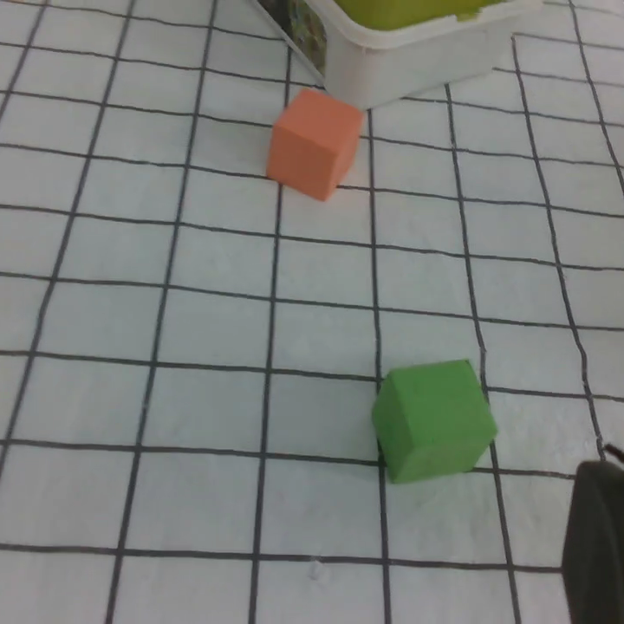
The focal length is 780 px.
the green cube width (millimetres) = 47
